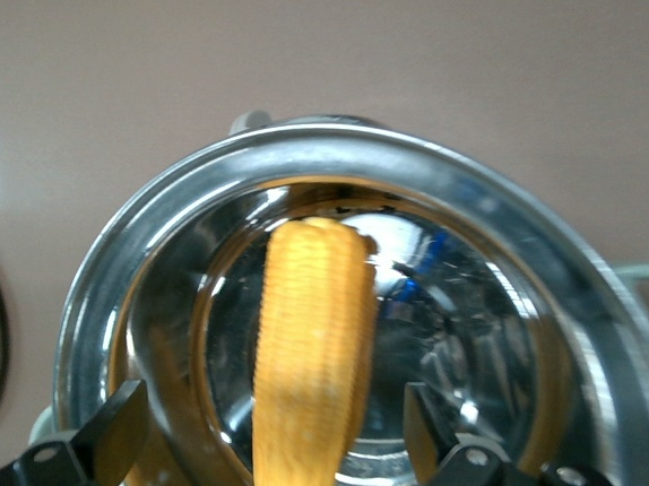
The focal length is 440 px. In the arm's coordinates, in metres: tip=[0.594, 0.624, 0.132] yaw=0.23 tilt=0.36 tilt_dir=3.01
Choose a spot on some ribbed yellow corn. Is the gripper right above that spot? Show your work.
Ribbed yellow corn: pixel (313, 346)
Where the gripper would land: (304, 372)
Offset right in the image: about 0.004 m
Offset up in the image: about 0.011 m
Image right, in the arm's axes = (cos(yaw), sin(yaw)) = (cos(0.23), sin(0.23)) = (0.974, 0.228)
Image up, in the arm's axes = (-sin(yaw), cos(yaw)) = (-0.228, 0.974)
Move = offset right * image right + offset up * image up = 0.004 * (0.974, 0.228) + 0.011 * (-0.228, 0.974) = (0.001, 0.012) m
Target = tip + move = (0.594, 0.624) + (0.001, 0.012) = (0.595, 0.636) m
Length of the move = sqrt(0.001^2 + 0.012^2) = 0.012 m
Lined up (within 0.02 m)? 0.012 < 0.02, so yes
